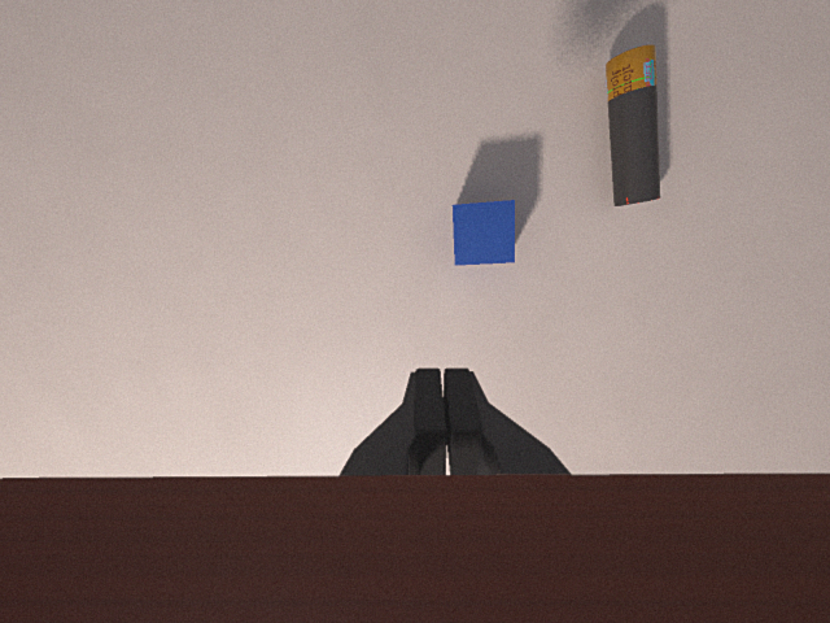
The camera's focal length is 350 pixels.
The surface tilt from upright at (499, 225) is 90 degrees.
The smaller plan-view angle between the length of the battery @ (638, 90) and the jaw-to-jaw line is 80 degrees.
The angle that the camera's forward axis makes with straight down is 18 degrees.
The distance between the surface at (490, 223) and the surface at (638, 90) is 9cm.
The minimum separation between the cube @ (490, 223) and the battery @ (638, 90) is 5cm.
